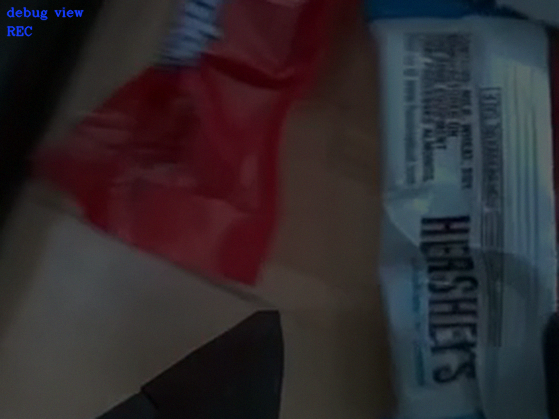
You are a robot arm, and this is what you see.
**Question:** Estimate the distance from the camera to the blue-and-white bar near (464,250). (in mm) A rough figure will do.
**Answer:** 101

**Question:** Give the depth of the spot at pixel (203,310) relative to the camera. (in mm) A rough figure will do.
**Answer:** 123

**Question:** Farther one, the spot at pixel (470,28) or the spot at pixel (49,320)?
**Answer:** spot at pixel (49,320)

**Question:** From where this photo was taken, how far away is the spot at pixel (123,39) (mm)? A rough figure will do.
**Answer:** 129

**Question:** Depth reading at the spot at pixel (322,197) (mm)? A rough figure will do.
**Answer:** 122

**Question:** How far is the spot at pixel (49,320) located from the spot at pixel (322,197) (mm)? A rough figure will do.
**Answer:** 58

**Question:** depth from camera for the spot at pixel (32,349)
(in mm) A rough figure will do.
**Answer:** 127

